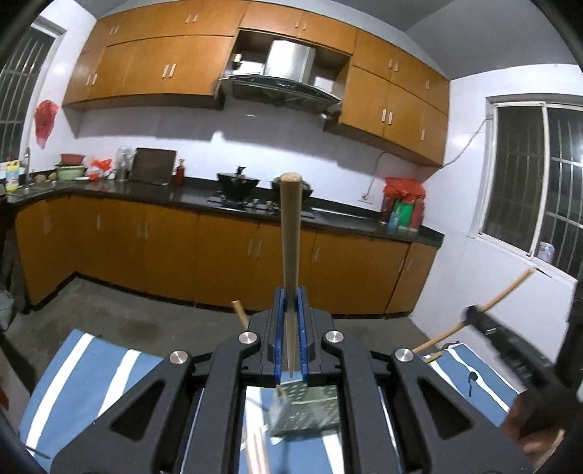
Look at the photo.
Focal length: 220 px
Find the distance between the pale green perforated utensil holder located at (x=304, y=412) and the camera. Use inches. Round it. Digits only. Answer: 10
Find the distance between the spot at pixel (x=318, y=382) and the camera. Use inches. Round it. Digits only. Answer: 3
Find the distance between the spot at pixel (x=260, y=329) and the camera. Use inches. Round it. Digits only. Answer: 3
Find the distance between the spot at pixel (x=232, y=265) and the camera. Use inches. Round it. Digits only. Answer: 56
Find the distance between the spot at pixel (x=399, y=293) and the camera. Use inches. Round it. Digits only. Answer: 70
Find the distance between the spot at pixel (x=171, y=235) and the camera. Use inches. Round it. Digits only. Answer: 51
